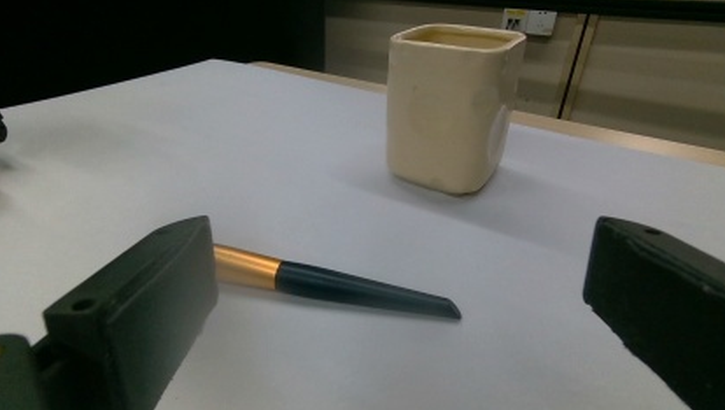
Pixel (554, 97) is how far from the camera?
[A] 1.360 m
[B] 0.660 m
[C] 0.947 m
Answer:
[A] 1.360 m
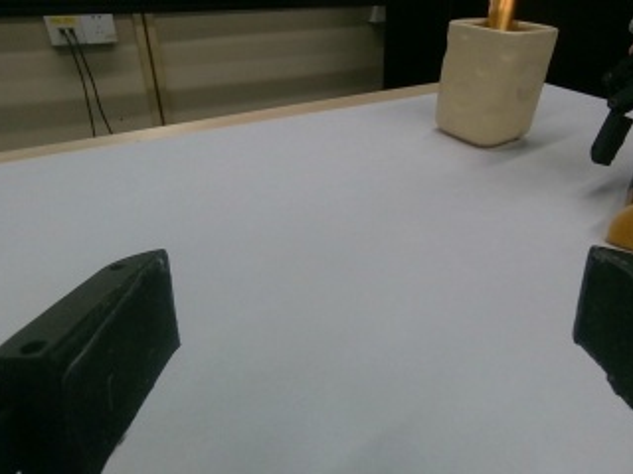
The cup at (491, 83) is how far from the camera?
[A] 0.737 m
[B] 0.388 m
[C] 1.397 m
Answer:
[B] 0.388 m
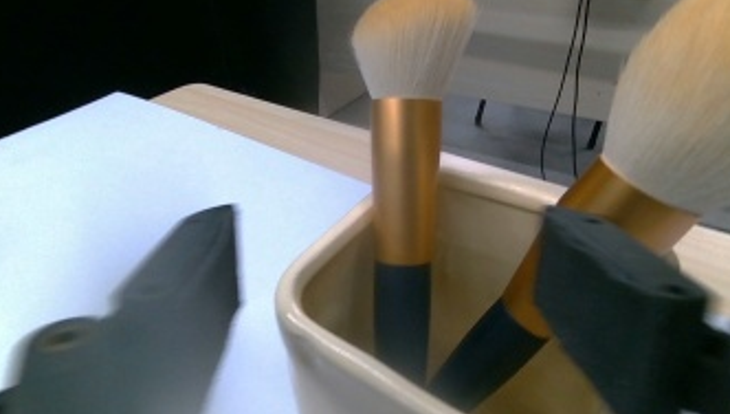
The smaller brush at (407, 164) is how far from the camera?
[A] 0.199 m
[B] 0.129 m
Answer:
[B] 0.129 m
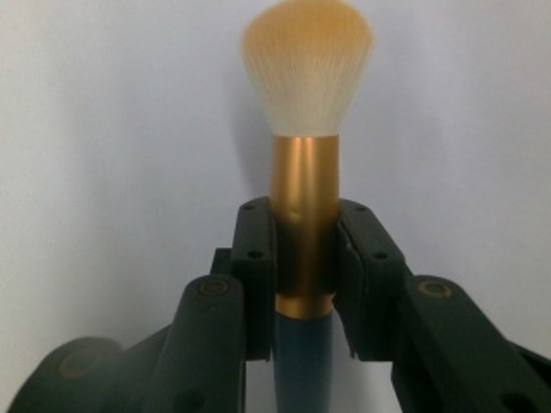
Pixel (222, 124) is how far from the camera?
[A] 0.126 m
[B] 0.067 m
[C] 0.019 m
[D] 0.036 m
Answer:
[A] 0.126 m
